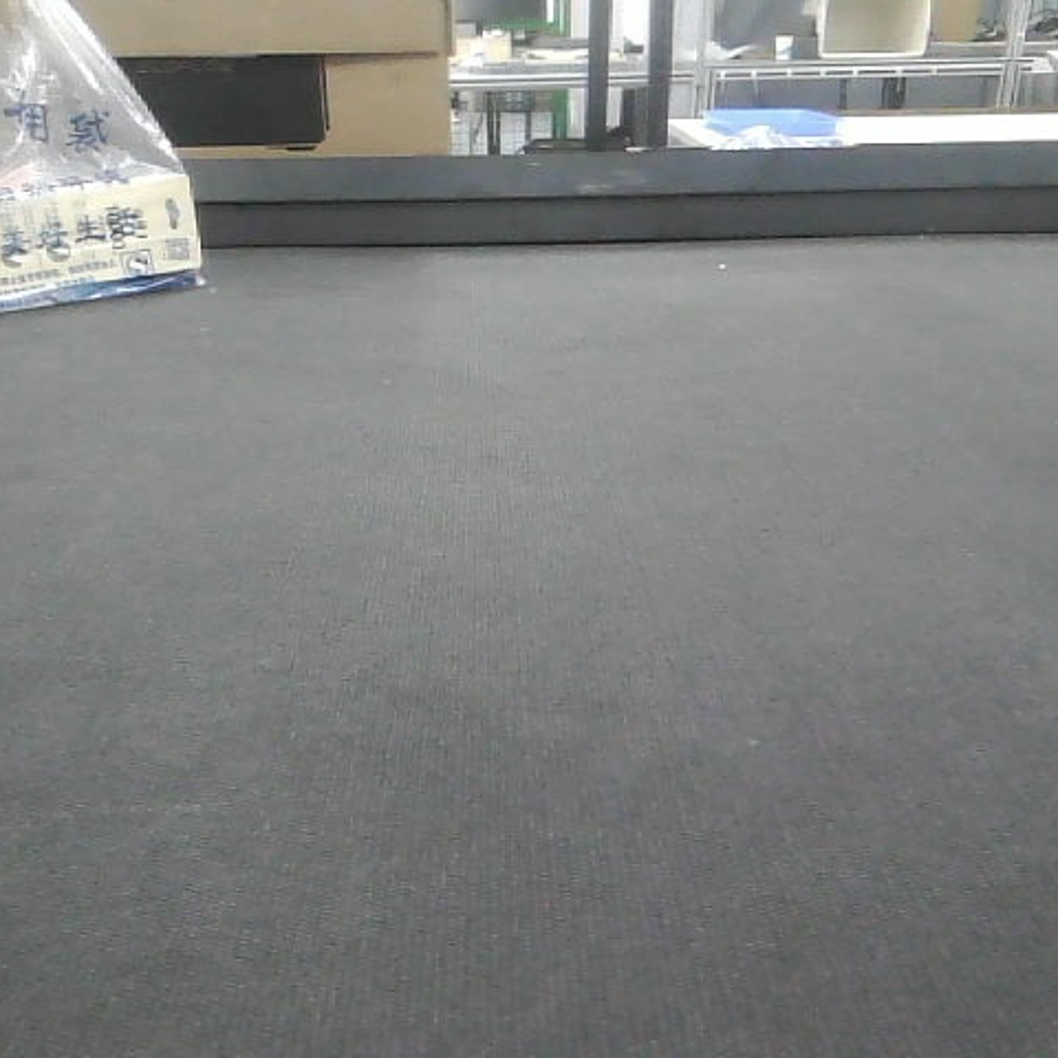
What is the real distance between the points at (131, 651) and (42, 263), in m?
0.54
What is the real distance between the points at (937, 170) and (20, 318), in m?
0.77
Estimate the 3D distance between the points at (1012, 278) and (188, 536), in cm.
68.5
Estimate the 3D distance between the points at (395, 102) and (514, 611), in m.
0.75
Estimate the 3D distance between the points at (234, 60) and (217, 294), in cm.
28.7
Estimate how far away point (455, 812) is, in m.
0.28
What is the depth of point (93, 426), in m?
0.57
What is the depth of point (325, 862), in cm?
26.9
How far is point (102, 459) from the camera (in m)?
0.53
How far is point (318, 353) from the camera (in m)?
0.69
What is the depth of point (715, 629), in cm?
36.9
